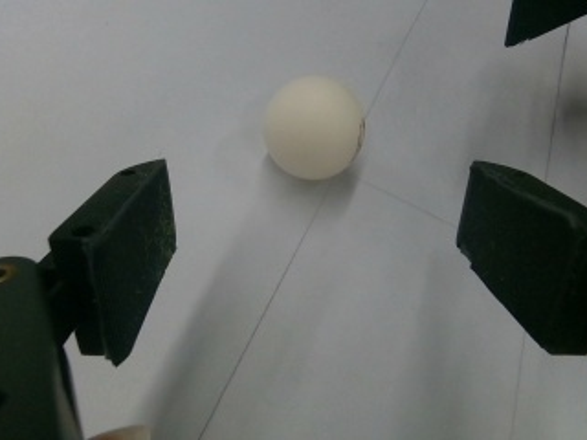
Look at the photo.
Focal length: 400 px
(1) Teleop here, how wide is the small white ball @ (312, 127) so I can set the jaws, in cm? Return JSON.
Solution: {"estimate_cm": 3.7}
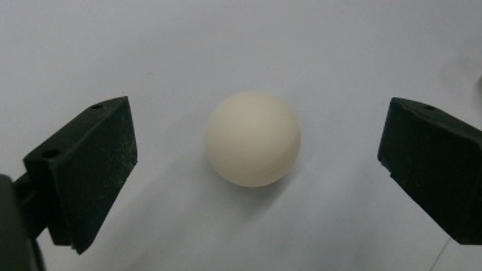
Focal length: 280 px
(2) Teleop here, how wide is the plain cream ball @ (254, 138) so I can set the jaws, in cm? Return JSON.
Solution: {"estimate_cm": 3.7}
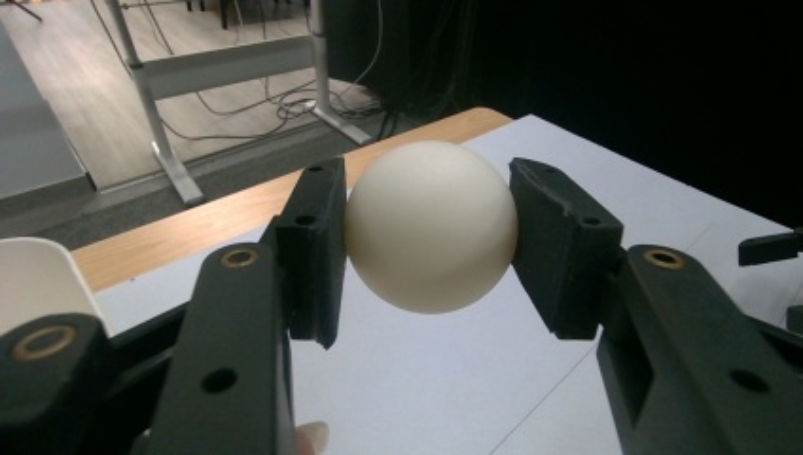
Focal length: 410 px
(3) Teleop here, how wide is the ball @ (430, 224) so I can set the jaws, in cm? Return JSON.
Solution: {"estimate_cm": 4.3}
